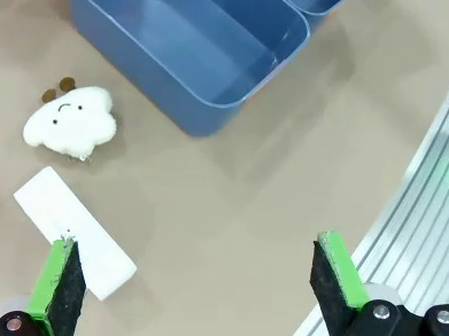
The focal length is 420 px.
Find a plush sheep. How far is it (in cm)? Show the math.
Position in the image: (75, 123)
Edges: (39, 108), (115, 133)
Size in the image = √((115 - 39)² + (133 - 108)²) = 80 px
Actual size ≈ 9.1 cm
Depth = focal length · actual size / size in the image = 420 · 9.1 / 80 = 47.8 cm
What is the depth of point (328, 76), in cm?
60.2
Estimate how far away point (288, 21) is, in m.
0.525
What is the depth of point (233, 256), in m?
0.459
